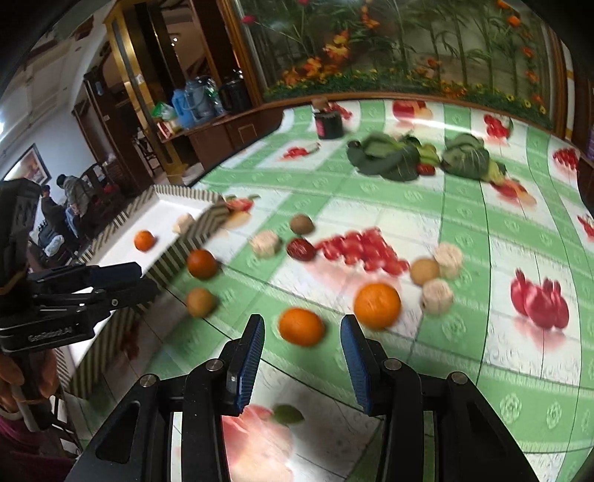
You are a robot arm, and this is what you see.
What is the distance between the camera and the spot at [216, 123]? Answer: 120.5 cm
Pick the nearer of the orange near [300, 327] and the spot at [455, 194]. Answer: the orange near [300, 327]
